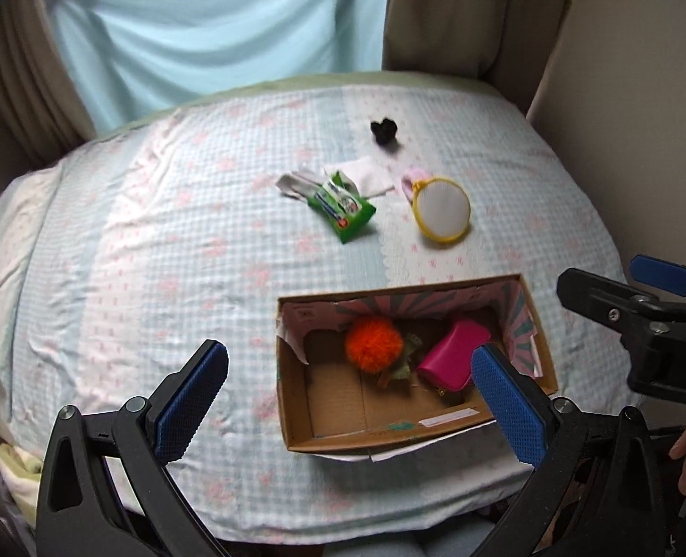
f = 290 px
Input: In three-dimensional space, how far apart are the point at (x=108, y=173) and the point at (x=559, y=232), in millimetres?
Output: 1131 millimetres
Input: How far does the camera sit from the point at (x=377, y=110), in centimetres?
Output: 62.2 centimetres
